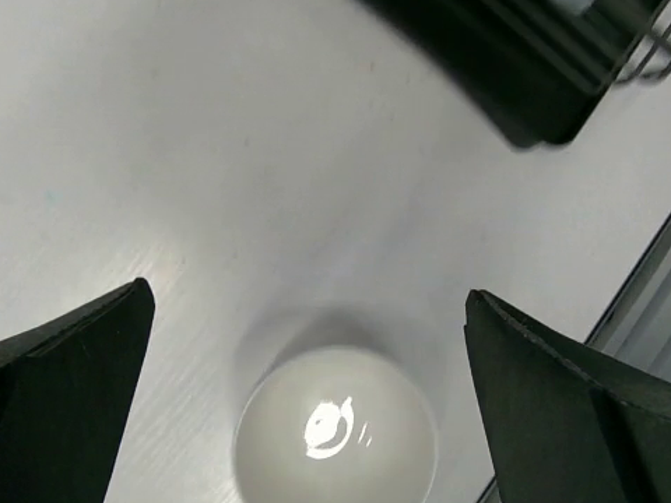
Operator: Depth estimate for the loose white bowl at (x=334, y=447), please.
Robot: Approx. 37.1 cm
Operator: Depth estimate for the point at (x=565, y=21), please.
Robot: Approx. 33.6 cm
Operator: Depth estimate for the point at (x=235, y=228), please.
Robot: Approx. 36.3 cm
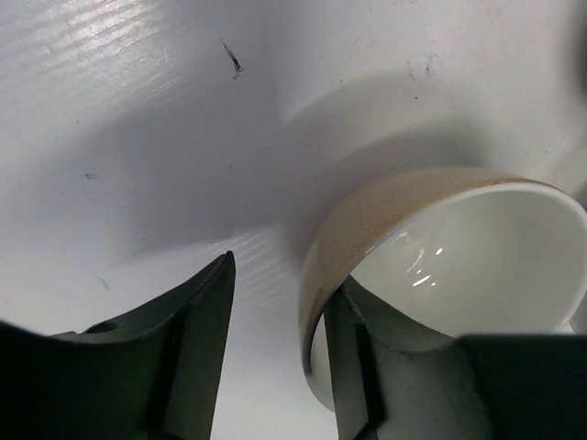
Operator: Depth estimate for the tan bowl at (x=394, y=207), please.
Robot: Approx. 11.7 cm
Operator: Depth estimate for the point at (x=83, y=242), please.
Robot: Approx. 14.8 cm
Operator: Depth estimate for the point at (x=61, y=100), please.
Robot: Approx. 12.2 cm
